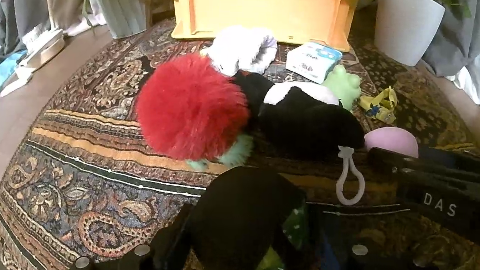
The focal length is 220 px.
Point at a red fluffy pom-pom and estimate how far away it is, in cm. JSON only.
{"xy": [192, 112], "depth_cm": 12.3}
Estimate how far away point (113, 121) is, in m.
0.20
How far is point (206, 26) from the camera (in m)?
0.30
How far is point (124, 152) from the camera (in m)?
0.17
